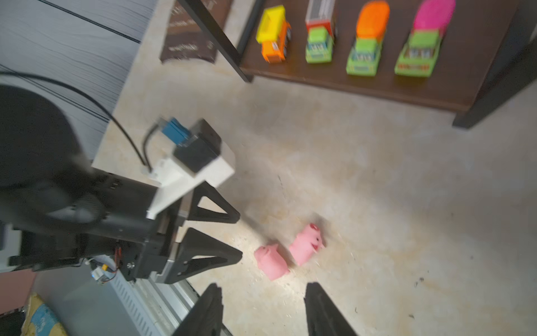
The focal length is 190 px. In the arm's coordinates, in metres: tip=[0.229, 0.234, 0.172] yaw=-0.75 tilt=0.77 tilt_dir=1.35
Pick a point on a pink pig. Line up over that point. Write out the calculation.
Pink pig: at (306, 244)
Where the gripper would land: (326, 242)
Gap right in the picture ≈ -0.018 m
Gap up in the picture ≈ 0.001 m
Picture right, in the arm's axes = (cos(yaw), sin(yaw)) = (cos(-0.75), sin(-0.75)) = (0.732, -0.682)
Picture up, in the arm's axes = (-sin(yaw), cos(yaw)) = (0.682, 0.732)
Move = gap right × picture right + gap up × picture up = -0.018 × (0.732, -0.682) + 0.001 × (0.682, 0.732) = (-0.012, 0.013) m
Target = tip + move = (0.229, 0.234) + (-0.012, 0.013) = (0.217, 0.247) m
Distance to move = √((-0.012)² + 0.013²) = 0.018 m
Lined up before the move (within 0.02 m)? 0.018 < 0.02, so yes
